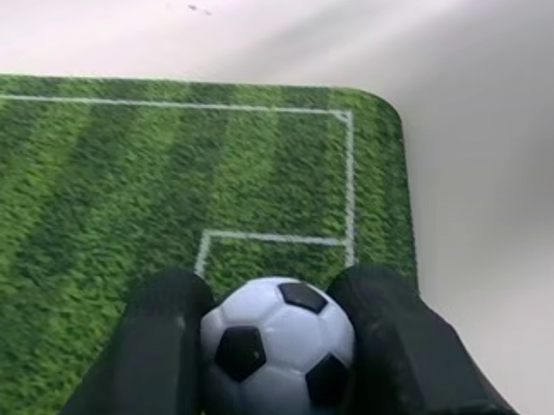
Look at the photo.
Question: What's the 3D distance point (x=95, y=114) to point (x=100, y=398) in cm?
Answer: approximately 14.0 cm

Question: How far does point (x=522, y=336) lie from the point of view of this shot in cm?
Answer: approximately 12.7 cm

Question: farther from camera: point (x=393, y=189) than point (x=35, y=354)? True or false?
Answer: true

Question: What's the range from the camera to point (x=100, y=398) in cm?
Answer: approximately 6.4 cm

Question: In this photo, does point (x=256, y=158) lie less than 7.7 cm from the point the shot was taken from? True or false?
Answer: false

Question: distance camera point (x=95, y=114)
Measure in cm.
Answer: approximately 19.2 cm

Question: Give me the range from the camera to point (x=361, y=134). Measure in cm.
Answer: approximately 18.1 cm

